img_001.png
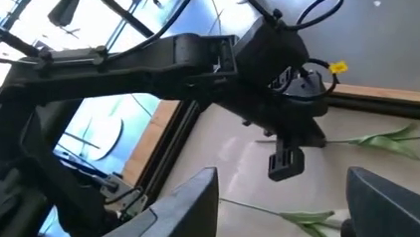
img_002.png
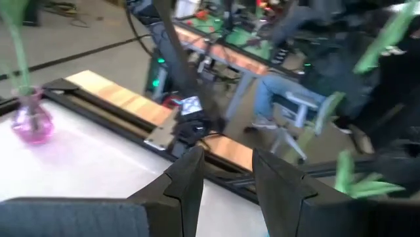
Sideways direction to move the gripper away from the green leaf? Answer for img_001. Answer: left
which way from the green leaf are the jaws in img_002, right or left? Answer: left
